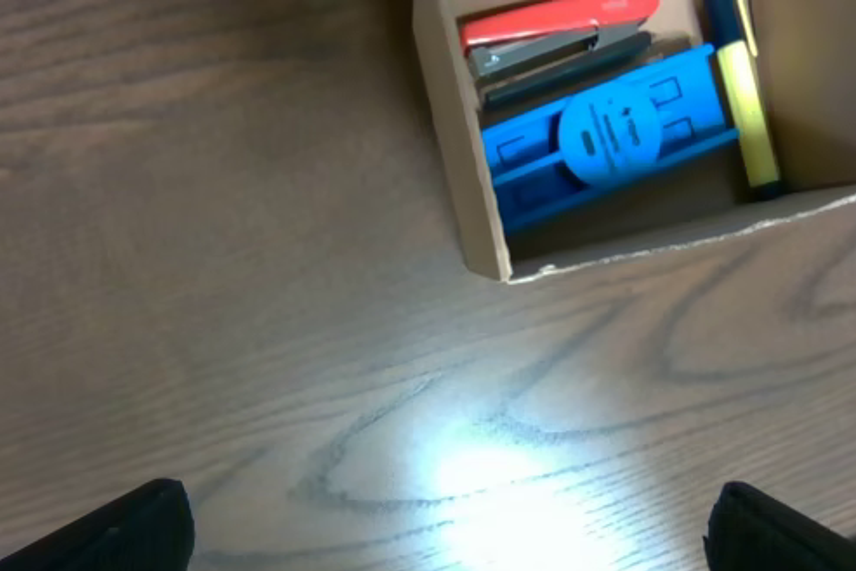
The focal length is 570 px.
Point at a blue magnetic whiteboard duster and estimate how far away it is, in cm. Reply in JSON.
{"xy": [620, 131], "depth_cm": 28.2}
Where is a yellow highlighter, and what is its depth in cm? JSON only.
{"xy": [731, 35], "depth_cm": 29.2}
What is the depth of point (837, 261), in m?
0.33
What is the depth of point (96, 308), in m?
0.30
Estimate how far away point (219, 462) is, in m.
0.31
